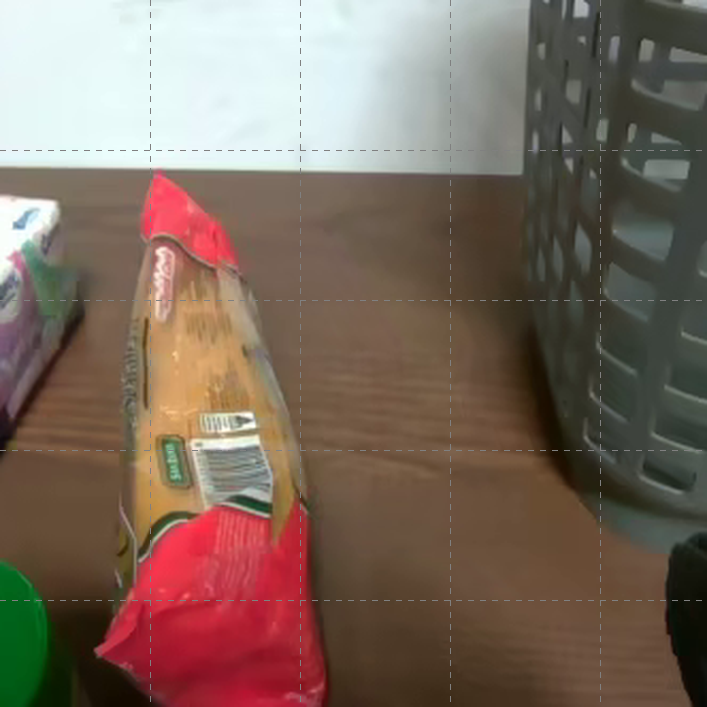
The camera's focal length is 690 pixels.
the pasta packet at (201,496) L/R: Left
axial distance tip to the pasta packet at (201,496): 0.12 metres
